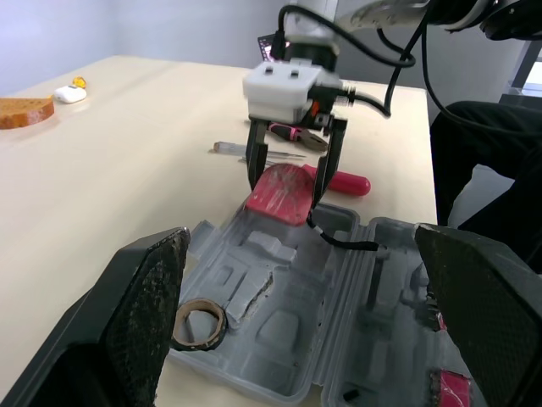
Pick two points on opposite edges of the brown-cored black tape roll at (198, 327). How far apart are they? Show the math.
Actual size: about 3.6 cm
Edges: (198, 298), (198, 349)
Size in the image = 349 - 298 = 51 px
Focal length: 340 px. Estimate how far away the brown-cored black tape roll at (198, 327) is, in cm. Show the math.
Distance from the camera = focal length * actual size / size in the image = 340 * 3.6 / 51 = 24.0 cm
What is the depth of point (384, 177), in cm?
41.4
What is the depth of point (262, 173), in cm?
33.7
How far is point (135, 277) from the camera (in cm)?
6.6
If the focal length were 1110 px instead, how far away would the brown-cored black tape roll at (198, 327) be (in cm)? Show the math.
Distance from the camera = focal length * actual size / size in the image = 1110 * 3.6 / 51 = 78.4 cm
